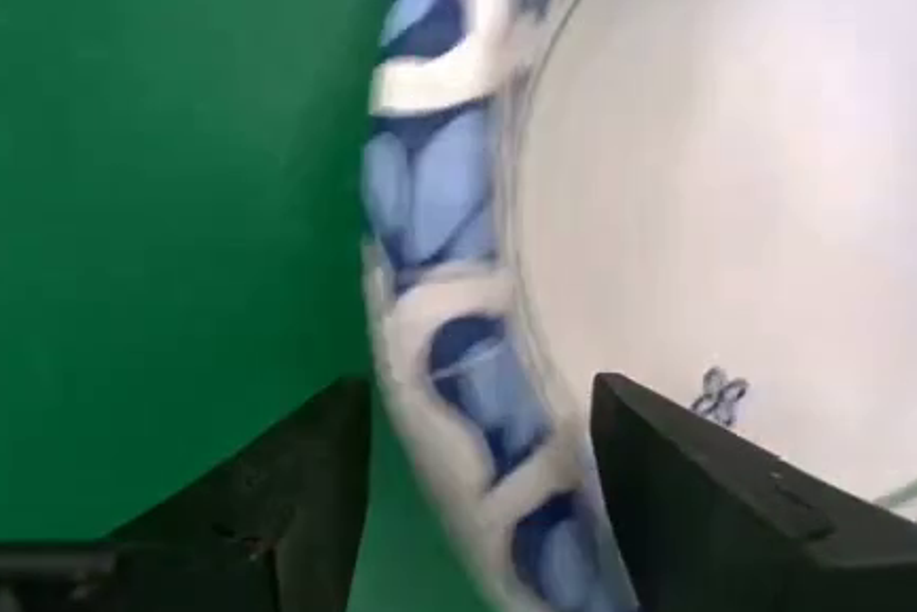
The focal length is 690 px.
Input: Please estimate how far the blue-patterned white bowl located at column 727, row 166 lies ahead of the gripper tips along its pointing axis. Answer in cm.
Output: Estimated 3.0 centimetres.
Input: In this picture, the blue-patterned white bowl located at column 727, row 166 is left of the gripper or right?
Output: My answer: right.
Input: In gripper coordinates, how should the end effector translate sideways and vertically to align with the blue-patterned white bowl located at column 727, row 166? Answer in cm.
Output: It's 4.7 centimetres to the right and 3.2 centimetres up in the gripper's frame.
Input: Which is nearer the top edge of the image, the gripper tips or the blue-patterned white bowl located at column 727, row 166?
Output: The blue-patterned white bowl located at column 727, row 166 is closer to the top edge than the gripper tips.
